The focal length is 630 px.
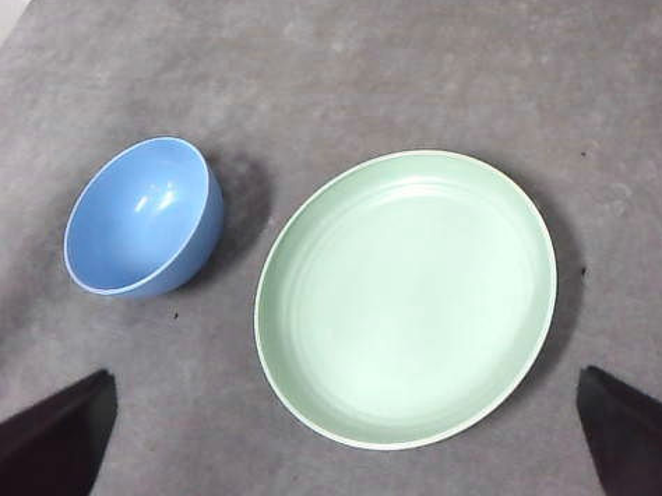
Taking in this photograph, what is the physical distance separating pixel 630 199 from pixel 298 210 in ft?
0.710

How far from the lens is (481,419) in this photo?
33.9cm

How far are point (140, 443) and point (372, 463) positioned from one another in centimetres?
17.7

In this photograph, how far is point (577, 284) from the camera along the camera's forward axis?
373mm

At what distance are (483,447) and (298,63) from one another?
36.2 centimetres

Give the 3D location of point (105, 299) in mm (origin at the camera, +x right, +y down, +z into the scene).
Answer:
(-189, 43, 536)

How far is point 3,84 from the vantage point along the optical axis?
766mm

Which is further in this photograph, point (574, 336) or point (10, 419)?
point (574, 336)

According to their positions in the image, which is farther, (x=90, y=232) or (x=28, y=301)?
(x=28, y=301)

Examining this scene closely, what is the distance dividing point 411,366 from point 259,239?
16.8 cm

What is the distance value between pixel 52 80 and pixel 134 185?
27.6 cm

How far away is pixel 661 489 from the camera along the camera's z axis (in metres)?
0.094

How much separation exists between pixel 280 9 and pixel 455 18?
0.611ft

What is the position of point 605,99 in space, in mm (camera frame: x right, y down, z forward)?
(182, -98, 414)

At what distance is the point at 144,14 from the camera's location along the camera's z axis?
0.701 metres

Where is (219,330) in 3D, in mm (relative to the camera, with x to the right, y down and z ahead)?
(-82, 61, 469)

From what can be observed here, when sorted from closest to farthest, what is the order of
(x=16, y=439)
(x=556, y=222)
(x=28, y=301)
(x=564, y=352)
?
(x=16, y=439) < (x=564, y=352) < (x=556, y=222) < (x=28, y=301)

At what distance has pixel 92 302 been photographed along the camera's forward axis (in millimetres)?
541

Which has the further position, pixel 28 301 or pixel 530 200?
pixel 28 301

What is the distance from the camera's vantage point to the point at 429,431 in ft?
1.170

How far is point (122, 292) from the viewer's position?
44.8 centimetres

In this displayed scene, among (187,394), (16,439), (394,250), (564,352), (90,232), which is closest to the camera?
(16,439)

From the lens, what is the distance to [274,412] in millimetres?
422
